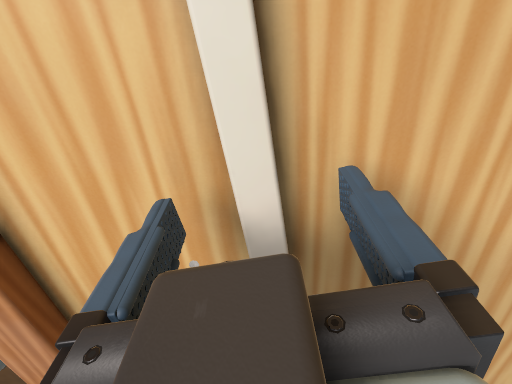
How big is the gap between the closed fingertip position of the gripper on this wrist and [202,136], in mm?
60

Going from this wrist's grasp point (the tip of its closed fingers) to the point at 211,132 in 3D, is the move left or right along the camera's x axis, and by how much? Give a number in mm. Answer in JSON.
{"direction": "left", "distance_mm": 30}

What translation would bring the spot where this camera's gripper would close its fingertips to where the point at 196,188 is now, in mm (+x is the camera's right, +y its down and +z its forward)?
(-45, -9, 41)

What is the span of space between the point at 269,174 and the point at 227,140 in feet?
0.11

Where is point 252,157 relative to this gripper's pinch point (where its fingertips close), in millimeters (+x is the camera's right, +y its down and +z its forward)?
(-3, -27, 2)

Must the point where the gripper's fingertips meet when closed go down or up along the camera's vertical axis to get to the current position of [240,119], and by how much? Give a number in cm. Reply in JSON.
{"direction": "up", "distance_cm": 4.6}

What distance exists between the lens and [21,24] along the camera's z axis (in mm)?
146

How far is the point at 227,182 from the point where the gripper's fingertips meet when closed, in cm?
4.6

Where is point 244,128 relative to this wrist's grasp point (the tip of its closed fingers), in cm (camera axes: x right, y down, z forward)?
(-0.7, -4.2, -0.7)

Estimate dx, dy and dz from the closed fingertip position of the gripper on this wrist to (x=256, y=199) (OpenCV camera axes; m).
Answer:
(0.000, -0.002, 0.017)

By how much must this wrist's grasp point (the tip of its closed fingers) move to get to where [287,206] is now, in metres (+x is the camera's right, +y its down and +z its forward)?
(0.024, 0.005, 0.050)

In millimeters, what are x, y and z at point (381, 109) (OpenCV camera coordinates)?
(80, -52, 171)

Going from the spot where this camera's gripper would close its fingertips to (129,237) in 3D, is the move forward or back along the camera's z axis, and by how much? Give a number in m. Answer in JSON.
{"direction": "back", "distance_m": 0.031}

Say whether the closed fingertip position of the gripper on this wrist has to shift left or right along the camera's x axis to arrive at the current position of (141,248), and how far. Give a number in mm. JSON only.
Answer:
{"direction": "left", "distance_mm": 51}

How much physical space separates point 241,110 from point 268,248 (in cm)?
10.1

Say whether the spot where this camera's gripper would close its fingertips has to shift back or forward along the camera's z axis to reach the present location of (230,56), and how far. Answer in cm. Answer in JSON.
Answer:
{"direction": "back", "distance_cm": 2.6}

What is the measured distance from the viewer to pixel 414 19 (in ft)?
0.48

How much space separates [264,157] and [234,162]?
18mm

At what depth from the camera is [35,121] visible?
0.567 feet

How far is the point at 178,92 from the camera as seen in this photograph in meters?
0.17
